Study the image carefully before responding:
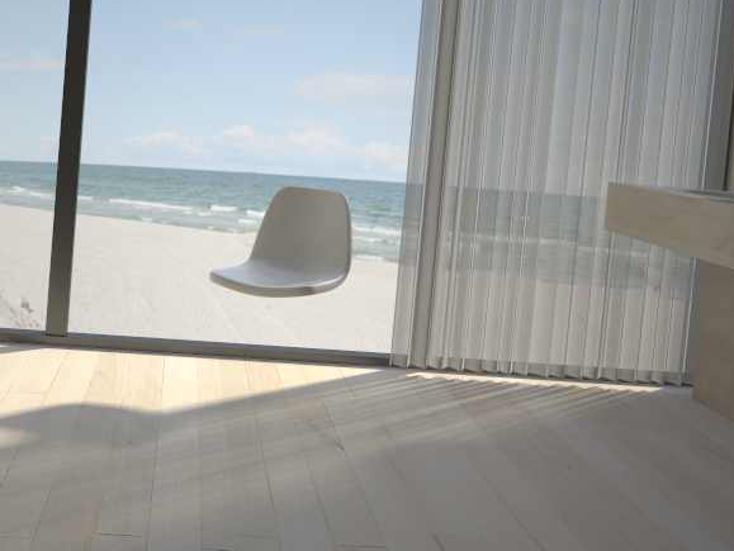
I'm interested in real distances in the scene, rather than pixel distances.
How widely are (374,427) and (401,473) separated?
0.42 metres

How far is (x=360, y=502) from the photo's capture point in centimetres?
279

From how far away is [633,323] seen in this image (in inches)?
170

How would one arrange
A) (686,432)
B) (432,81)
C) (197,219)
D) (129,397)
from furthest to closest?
(197,219), (432,81), (686,432), (129,397)

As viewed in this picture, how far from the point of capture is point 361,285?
47.8 ft

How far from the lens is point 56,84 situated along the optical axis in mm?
13666

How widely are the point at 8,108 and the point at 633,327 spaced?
10924 millimetres

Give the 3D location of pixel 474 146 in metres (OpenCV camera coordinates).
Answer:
(0.40, -0.48, 4.14)

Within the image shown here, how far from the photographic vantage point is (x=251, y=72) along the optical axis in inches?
556

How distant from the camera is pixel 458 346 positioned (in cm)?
422

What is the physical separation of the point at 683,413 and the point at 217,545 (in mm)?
2157

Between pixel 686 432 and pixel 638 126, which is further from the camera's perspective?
pixel 638 126

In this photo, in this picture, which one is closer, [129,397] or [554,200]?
[129,397]

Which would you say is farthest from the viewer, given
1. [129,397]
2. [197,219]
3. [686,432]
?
[197,219]

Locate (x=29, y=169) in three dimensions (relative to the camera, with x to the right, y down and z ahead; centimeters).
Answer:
(-422, -132, 1373)

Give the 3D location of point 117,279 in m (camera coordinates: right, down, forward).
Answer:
(-3.20, 0.05, 14.25)

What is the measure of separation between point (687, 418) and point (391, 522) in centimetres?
167

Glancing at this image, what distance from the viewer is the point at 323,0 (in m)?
14.1

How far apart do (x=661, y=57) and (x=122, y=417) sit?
2.35 metres

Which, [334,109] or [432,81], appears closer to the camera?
[432,81]

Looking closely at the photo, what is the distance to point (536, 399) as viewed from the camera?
4.04 metres

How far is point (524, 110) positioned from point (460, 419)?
1214mm

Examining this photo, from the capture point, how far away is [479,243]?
4205 millimetres
